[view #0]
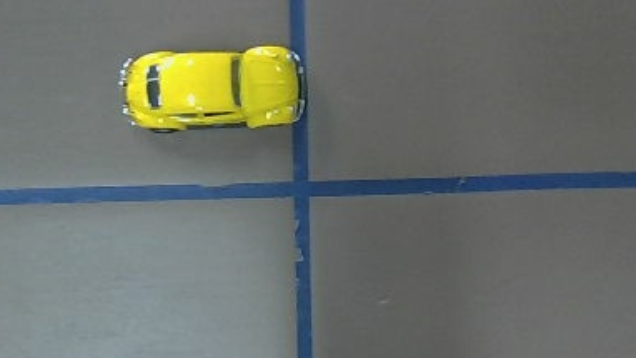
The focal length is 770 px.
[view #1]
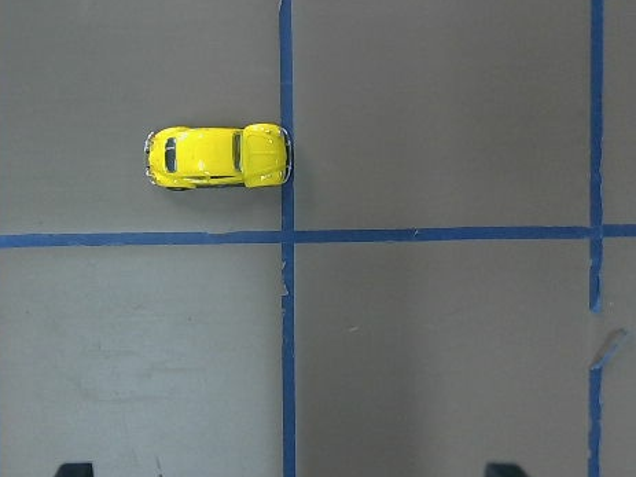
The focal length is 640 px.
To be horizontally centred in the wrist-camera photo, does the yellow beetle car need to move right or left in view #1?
right
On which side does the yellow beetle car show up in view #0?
left
